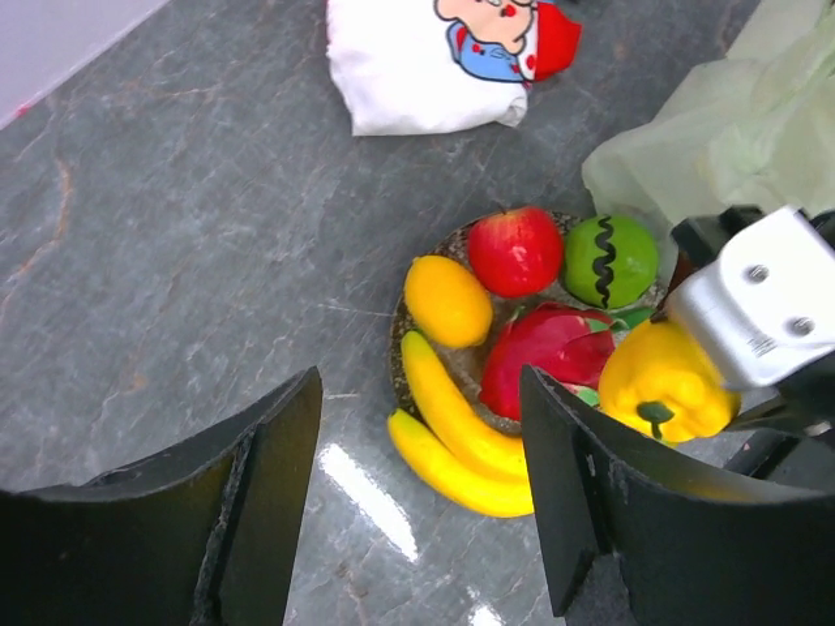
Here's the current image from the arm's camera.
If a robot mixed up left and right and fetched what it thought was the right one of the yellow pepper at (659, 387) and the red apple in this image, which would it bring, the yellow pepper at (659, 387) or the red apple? the red apple
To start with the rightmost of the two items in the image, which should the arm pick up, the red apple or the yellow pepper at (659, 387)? the yellow pepper
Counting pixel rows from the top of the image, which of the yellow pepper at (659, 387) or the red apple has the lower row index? the red apple
